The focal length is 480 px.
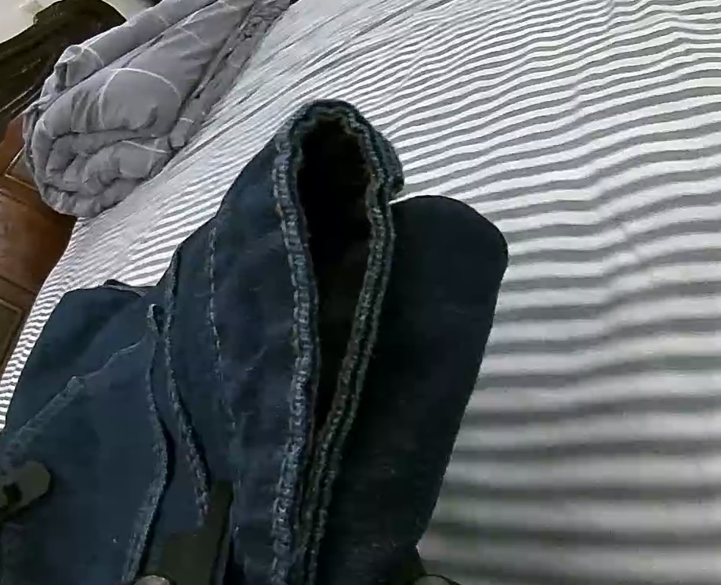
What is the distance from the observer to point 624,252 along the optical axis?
0.205 m

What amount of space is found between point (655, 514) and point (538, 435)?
61 millimetres

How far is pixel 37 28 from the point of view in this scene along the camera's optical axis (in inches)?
48.58

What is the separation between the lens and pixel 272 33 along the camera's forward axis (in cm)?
95.8

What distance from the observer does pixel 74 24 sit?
134.4 centimetres

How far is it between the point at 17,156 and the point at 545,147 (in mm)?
1369

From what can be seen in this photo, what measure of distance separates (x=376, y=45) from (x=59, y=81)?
66.1 centimetres

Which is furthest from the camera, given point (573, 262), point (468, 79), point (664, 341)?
point (468, 79)

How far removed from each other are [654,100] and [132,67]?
835 mm

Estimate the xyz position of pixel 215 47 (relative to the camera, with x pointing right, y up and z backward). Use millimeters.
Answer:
(-289, 548, -923)

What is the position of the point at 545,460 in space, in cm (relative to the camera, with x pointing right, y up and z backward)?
(7.6, -6.3, -17.4)

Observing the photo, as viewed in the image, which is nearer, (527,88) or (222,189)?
(527,88)

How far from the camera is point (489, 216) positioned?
27.0 centimetres

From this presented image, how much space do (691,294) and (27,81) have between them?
1.709 m

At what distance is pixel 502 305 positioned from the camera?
0.231m

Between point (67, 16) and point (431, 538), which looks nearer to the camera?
point (431, 538)

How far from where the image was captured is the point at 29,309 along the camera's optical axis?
1.008 metres

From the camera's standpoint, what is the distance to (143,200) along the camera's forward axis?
785 millimetres

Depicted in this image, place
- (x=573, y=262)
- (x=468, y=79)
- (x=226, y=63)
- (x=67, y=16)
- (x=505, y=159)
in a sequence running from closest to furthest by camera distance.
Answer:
(x=573, y=262) → (x=505, y=159) → (x=468, y=79) → (x=226, y=63) → (x=67, y=16)

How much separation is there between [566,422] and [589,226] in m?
0.102

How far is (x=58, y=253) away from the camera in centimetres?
109.6

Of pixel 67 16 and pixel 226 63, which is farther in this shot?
pixel 67 16

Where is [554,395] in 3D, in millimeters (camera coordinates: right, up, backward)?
(83, -40, -189)
